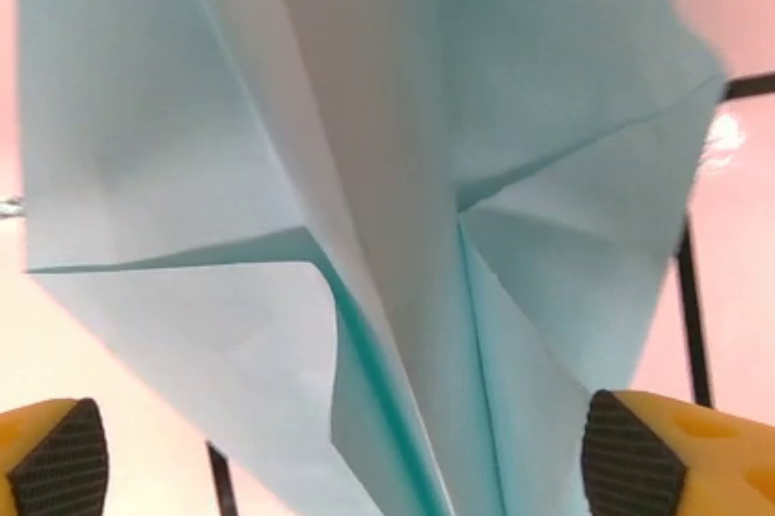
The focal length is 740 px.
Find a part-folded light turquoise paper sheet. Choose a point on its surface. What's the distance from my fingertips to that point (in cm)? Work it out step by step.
Where the fingertips would meet: at (343, 434), depth ≈ 9.3 cm
Part-folded light turquoise paper sheet: at (371, 94), depth ≈ 14.2 cm
Ahead = object depth - fingertip depth = 14.2 - 9.3 = 4.9 cm
Right of the fingertips ≈ 0.6 cm
Down from the fingertips ≈ -4.8 cm
Straight-line distance = √(ahead² + right² + down²) = √(4.9² + 0.6² + (-4.8)²) = 6.9 cm
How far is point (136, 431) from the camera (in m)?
0.156
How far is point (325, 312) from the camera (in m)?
0.148
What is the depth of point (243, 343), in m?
0.151
